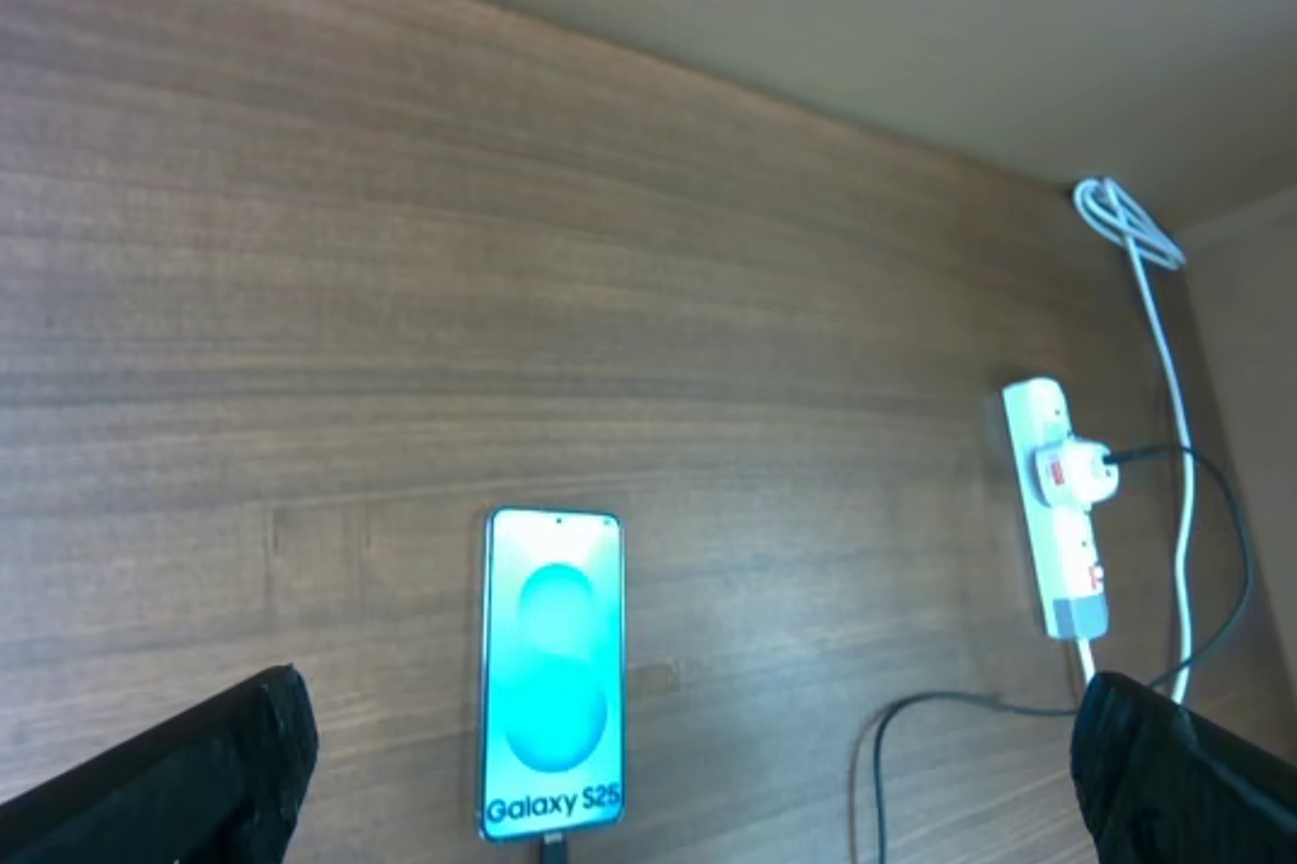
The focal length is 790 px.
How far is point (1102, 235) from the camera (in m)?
0.813
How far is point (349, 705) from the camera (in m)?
0.321
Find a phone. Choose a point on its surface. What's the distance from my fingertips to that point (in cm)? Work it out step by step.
Where the fingertips would meet: at (697, 711), depth ~ 9.5 cm
Phone: at (550, 746), depth ~ 35.6 cm
Ahead = object depth - fingertip depth = 35.6 - 9.5 = 26.1 cm
Right of the fingertips ~ -7.0 cm
Down from the fingertips ~ 10.9 cm
Straight-line distance = sqrt(ahead**2 + right**2 + down**2) = sqrt(26.1**2 + (-7.0)**2 + 10.9**2) = 29.1 cm
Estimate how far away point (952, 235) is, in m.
0.654
